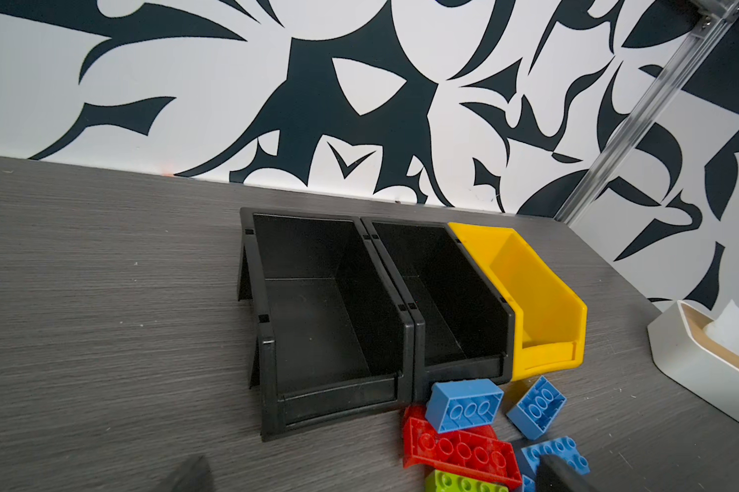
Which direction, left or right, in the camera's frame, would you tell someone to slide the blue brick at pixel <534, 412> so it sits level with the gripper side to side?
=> Left
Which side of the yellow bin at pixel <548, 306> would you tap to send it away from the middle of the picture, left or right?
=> Left
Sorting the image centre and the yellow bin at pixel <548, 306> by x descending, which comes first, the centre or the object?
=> The object
